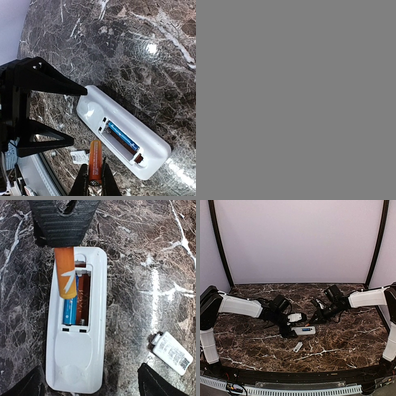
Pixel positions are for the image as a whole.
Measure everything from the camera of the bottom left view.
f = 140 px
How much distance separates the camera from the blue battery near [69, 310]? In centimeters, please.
Approximately 11.0 cm
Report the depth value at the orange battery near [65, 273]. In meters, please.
Approximately 0.068 m
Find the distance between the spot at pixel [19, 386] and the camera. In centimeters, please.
Approximately 5.8 cm
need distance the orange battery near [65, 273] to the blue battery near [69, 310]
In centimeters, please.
Approximately 4.8 cm
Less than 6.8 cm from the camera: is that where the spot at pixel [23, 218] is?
No
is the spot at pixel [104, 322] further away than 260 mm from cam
No
